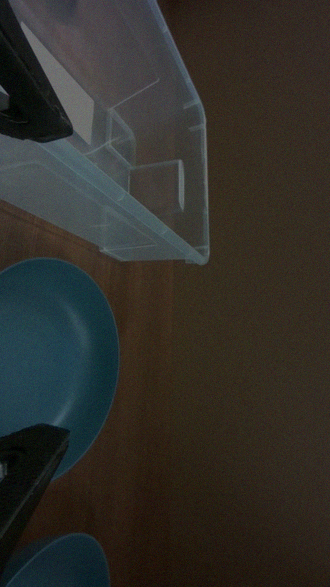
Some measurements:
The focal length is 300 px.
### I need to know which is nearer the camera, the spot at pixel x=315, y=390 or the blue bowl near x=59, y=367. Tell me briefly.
The blue bowl near x=59, y=367.

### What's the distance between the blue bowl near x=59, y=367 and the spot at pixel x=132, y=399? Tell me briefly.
Around 0.174 m.

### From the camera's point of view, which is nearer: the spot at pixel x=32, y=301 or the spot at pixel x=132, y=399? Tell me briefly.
The closer one is the spot at pixel x=32, y=301.

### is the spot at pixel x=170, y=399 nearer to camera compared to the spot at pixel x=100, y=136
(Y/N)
N

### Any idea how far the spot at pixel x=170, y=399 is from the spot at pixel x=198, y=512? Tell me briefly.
Approximately 0.199 m.

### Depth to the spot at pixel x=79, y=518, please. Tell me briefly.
Its depth is about 0.350 m.

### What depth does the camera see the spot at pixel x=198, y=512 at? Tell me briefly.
The camera is 0.531 m from the spot at pixel x=198, y=512.

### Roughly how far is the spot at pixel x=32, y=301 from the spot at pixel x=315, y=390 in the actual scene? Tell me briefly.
0.454 m

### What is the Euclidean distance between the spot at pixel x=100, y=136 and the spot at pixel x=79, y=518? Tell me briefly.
0.508 m or so.

